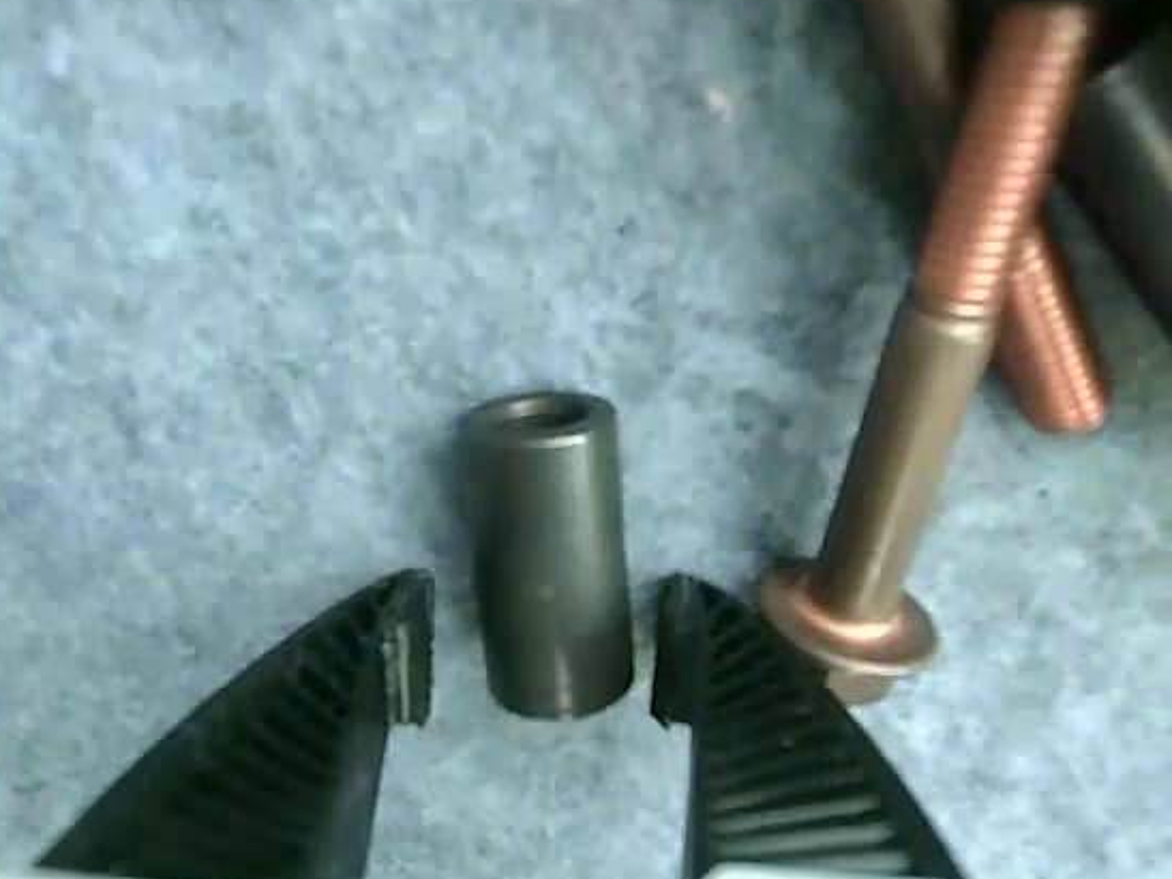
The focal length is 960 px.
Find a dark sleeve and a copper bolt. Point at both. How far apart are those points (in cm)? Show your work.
Dark sleeve: at (551, 554), depth ≈ 10.5 cm
Copper bolt: at (915, 438), depth ≈ 10.1 cm
Offset in the image plane ≈ 4.0 cm
Depth offset = 10.5 - 10.1 = 0.4 cm
Straight-line distance = √(offset in the image plane² + depth offset²) = √(4.0² + 0.4²) = 4.0 cm
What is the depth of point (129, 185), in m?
0.106
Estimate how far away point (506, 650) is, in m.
0.112
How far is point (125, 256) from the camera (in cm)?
10.9
